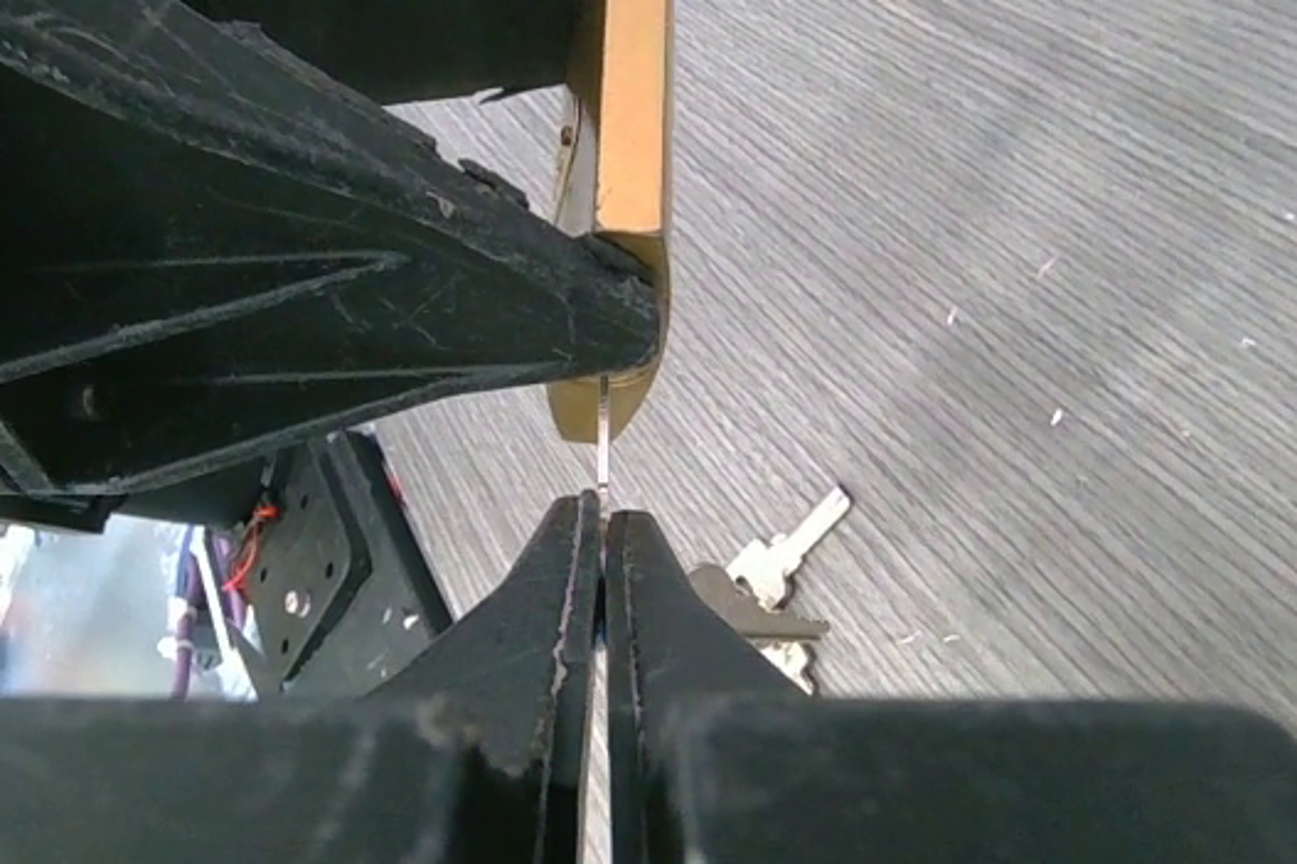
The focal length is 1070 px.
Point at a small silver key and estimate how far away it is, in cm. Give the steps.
Location: (766, 562)
Opposite edges: (751, 589), (845, 495)
Size in the image = √((845 - 751)² + (589 - 495)²) = 133 px
True size ≈ 3.3 cm
Distance from the camera = focal length · true size / size in the image = 1070 · 3.3 / 133 = 26.5 cm
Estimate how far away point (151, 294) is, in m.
0.120
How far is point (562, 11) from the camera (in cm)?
16.5
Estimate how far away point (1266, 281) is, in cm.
18.9
